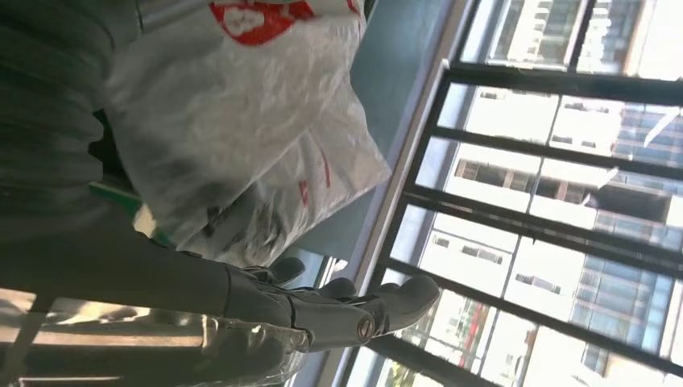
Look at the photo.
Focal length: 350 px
Operator: i need the depth for the point at (416, 221)
Give it in m. Tell me briefly.
Robot: The point at (416, 221) is at a depth of 2.32 m.
Operator: How far does the point at (412, 187) lie from the point of view of this shot? Give it in m. Tell me briefly.
Robot: Looking through the camera, the point at (412, 187) is about 2.33 m away.
Operator: How far into the scene is the point at (416, 203), counting from the camera? Give it in m. Tell me briefly.
Robot: Seen from the camera, the point at (416, 203) lies at a depth of 2.32 m.
